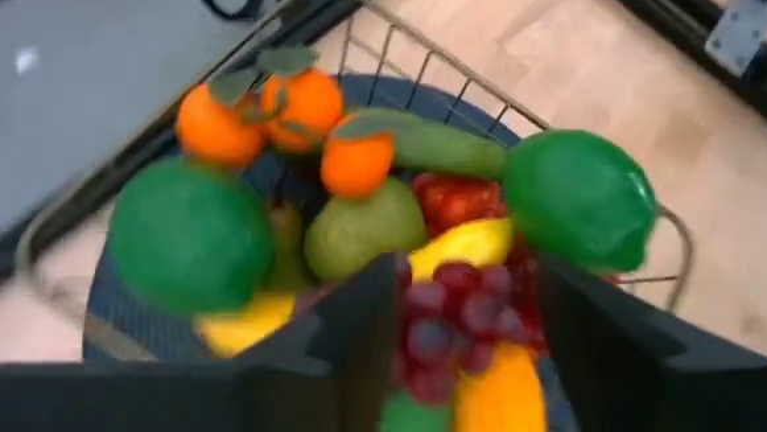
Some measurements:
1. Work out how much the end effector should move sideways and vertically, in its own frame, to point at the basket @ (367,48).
2.5 inches to the left, 2.0 inches up
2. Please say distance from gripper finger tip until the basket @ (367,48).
Around 12.8 inches
